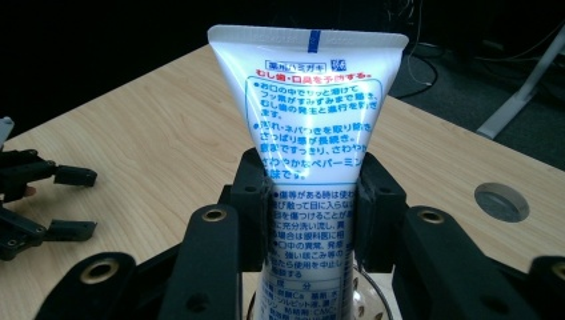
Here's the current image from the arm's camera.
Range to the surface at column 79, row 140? 416 mm.
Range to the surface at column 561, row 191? 304 mm.
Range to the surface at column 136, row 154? 389 mm.
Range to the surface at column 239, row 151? 378 mm.
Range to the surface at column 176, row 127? 419 mm.
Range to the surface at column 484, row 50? 1655 mm.
